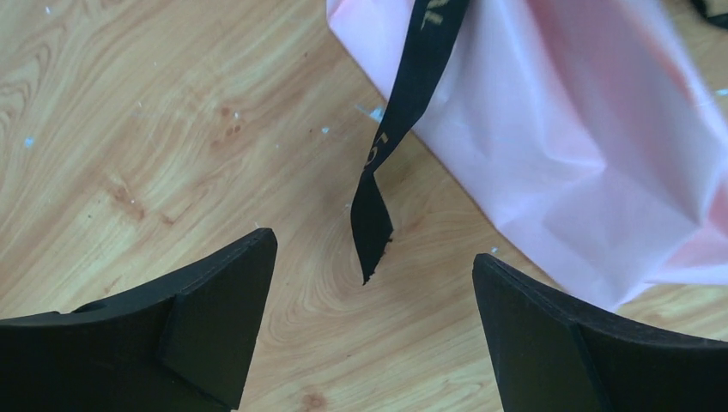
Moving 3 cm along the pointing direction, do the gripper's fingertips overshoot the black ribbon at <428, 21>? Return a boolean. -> false
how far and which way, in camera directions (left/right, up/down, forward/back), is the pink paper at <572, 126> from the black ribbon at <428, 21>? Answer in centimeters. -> 5.4 cm right / 4.0 cm down / 0.1 cm back
